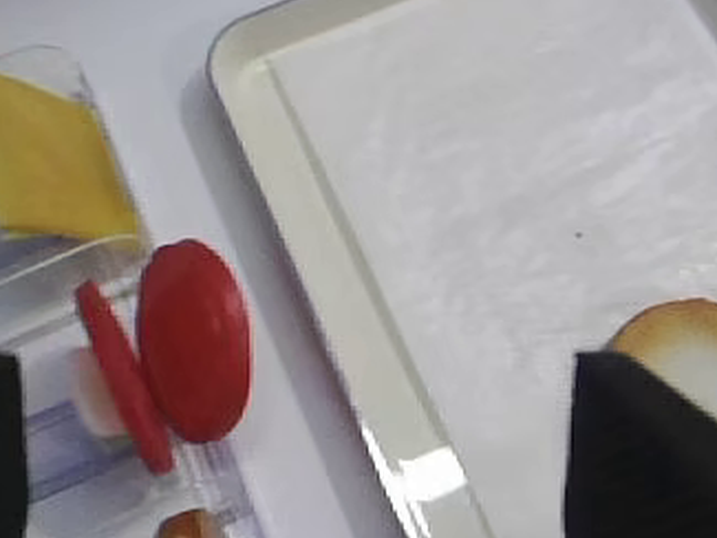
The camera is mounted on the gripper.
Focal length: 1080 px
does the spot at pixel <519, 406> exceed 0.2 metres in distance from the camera Yes
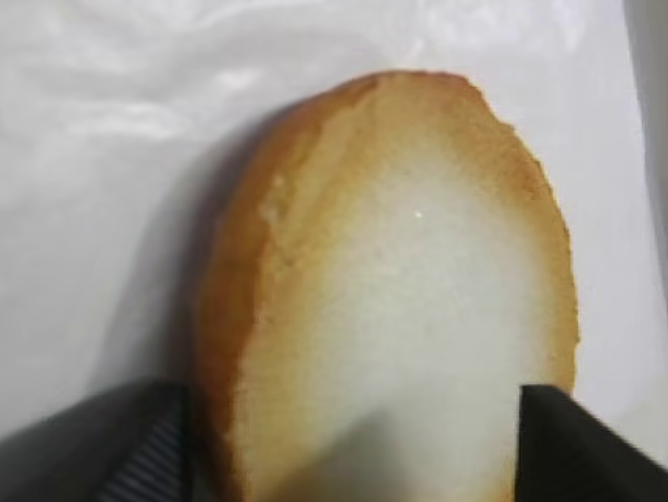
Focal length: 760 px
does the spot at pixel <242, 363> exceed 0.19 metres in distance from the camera No
